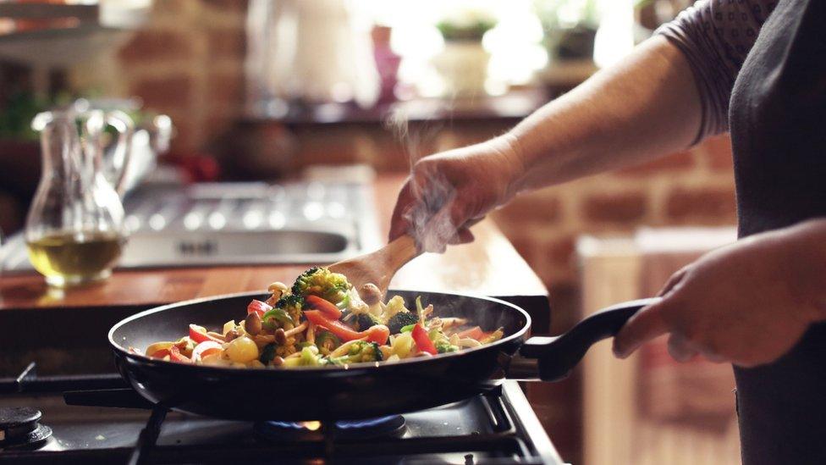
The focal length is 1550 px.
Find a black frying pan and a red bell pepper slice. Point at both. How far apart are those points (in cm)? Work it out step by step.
Black frying pan: at (350, 379), depth ≈ 94.4 cm
Red bell pepper slice: at (346, 330), depth ≈ 107.0 cm
Offset across the image ≈ 2.3 cm
Depth offset = 107.0 − 94.4 = 12.6 cm
Straight-line distance = √(offset across the image² + depth offset²) = √(2.3² + 12.6²) = 12.8 cm
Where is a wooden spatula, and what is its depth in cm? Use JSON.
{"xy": [378, 263], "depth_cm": 118.3}
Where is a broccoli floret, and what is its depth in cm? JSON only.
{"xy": [322, 285], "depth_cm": 107.6}
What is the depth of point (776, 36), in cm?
108.0
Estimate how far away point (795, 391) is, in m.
1.066
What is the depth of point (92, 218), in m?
1.369
